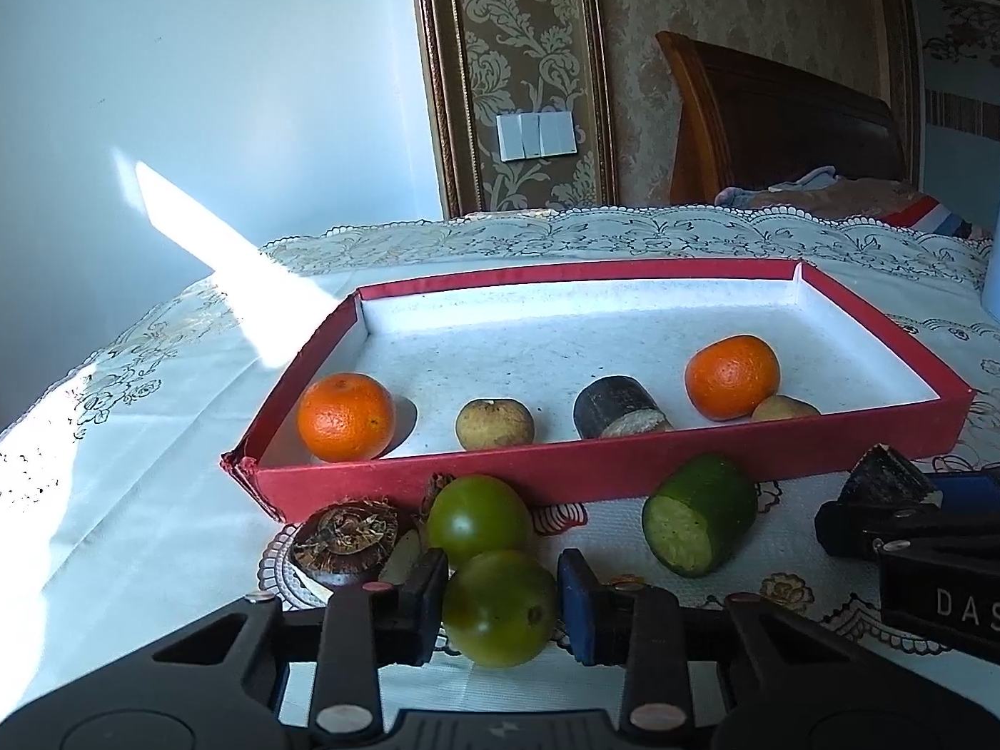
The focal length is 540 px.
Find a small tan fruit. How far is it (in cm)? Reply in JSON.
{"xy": [495, 424], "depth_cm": 20.5}
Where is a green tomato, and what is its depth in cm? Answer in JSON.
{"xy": [500, 609], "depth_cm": 13.4}
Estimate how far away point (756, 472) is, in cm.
18.7
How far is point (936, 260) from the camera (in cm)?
44.7
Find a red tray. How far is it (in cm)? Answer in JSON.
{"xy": [652, 462], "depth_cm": 18.1}
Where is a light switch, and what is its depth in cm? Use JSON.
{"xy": [535, 138], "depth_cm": 88.9}
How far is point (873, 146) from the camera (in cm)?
157.7
